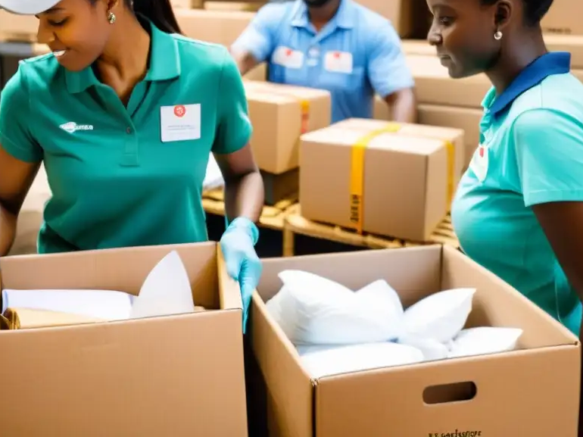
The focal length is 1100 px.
**How much length does the cardboard box at [381, 176] have?**
1.3 feet

**How far from the camera would you say the cardboard box at [381, 176] is?**
8.9 feet

